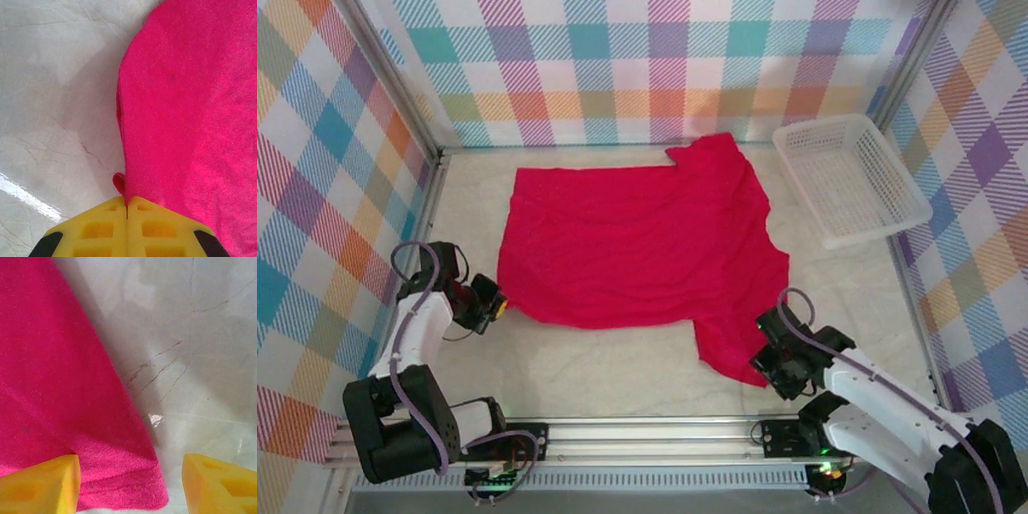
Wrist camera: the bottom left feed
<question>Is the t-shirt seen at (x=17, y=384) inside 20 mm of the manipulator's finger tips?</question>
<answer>no</answer>
